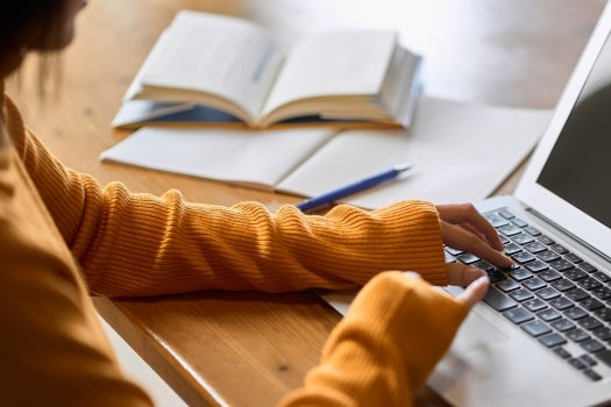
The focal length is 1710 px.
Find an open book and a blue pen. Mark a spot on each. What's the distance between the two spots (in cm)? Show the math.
Open book: at (355, 155), depth ≈ 185.8 cm
Blue pen: at (353, 188), depth ≈ 177.1 cm
Offset in the image plane ≈ 3.7 cm
Depth offset = 185.8 - 177.1 = 8.7 cm
Distance = √(offset in the image plane² + depth offset²) = √(3.7² + 8.7²) = 9.5 cm
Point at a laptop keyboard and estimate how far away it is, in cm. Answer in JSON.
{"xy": [574, 305], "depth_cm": 155.2}
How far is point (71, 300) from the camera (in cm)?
137.2
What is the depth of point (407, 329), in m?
1.433
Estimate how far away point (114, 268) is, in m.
1.588
